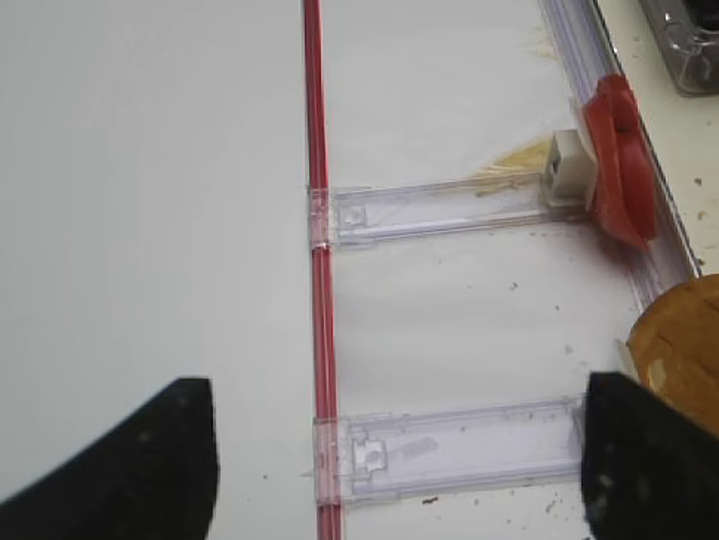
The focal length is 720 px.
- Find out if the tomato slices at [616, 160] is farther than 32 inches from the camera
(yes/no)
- no
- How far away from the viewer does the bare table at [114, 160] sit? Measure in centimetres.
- I'd estimate 44.8 centimetres.
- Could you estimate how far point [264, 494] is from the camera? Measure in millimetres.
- I'd say 331 millimetres.
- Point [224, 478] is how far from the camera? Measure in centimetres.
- Roughly 33.7 centimetres from the viewpoint.
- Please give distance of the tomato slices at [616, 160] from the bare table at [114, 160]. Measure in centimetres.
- Roughly 29.1 centimetres in a straight line.
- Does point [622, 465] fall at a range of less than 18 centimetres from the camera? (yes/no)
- yes
